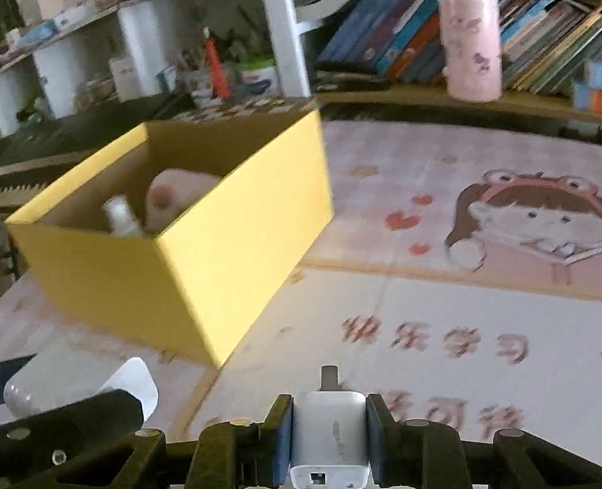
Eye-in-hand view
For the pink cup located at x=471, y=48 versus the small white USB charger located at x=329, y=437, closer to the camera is the small white USB charger.
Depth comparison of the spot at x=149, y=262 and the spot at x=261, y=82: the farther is the spot at x=261, y=82.
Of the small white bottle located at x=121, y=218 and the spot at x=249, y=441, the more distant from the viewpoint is the small white bottle located at x=121, y=218.
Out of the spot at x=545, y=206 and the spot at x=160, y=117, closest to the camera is the spot at x=545, y=206.
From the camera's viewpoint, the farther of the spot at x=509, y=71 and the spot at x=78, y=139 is the spot at x=78, y=139.
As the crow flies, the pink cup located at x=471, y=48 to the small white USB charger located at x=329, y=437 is 60.3 cm.
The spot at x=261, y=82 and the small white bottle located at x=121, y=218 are 58.9 cm apart.
